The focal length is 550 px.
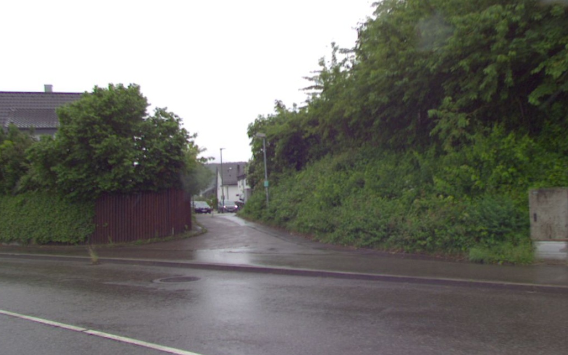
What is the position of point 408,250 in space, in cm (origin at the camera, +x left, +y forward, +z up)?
(-309, 1364, -176)

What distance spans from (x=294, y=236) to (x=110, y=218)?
642 cm

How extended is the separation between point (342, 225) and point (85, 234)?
363 inches

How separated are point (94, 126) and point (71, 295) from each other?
18.9ft

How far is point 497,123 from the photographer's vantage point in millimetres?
13606

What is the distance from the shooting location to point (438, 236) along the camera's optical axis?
13.2 m

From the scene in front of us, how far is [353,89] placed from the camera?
17105mm

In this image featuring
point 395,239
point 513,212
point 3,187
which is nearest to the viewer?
point 513,212

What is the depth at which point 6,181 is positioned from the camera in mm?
21614

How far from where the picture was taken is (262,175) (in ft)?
100

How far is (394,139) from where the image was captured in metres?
18.3

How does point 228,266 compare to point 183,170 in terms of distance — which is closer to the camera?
point 228,266

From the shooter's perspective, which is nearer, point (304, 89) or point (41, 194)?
point (41, 194)

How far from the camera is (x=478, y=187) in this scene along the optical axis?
13.8 m

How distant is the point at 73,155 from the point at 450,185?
12.5 meters

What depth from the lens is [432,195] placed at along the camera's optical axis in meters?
14.6

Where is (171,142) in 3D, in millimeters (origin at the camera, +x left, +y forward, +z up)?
(3811, 18664, 1143)

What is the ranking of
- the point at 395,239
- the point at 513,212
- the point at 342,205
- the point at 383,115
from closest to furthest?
the point at 513,212 < the point at 395,239 < the point at 383,115 < the point at 342,205

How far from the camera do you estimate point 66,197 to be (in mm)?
19260

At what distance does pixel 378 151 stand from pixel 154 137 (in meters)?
7.82

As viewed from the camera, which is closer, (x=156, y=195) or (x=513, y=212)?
(x=513, y=212)

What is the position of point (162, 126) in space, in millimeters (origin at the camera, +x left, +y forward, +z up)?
(4196, 19062, 1680)

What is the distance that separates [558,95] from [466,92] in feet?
8.16
